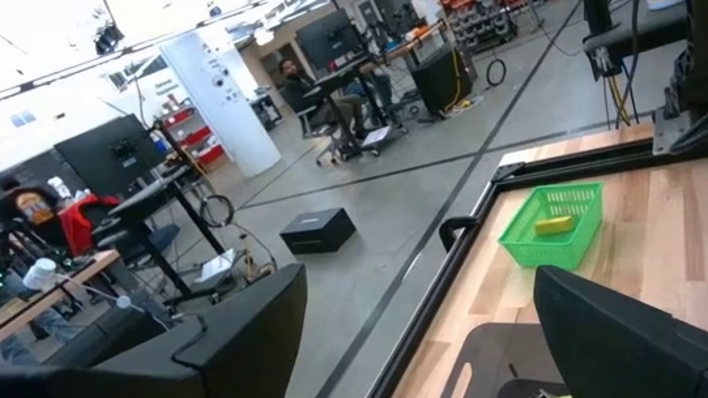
the spot at (x=613, y=256) distance to camera (feet):
1.7
farthest of the spot at (x=502, y=172) and the spot at (x=455, y=52):
spot at (x=455, y=52)
the spot at (x=98, y=343) z distance from camera (feet):
7.2
